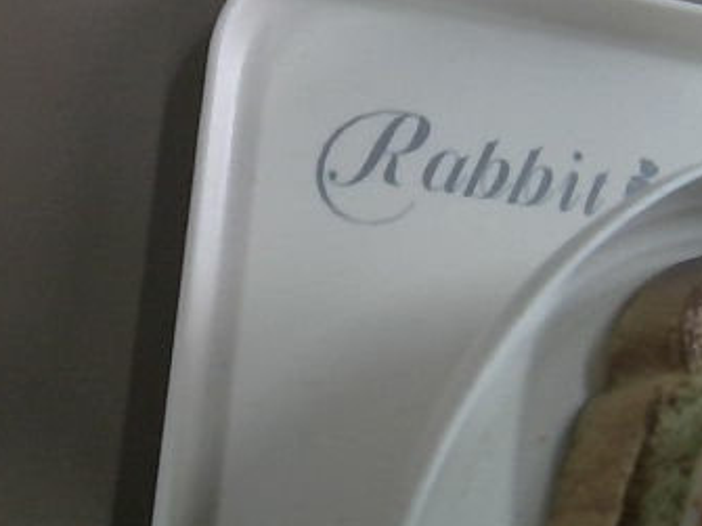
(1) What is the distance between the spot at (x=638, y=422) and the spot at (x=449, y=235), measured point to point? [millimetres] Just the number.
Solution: 71
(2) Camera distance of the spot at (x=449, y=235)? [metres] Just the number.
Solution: 0.235
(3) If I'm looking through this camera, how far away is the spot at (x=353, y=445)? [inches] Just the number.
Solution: 8.7
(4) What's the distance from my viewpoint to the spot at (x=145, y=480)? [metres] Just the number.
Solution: 0.206
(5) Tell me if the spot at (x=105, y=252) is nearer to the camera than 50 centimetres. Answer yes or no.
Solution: Yes.
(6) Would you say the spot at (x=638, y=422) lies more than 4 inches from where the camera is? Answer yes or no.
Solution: Yes.
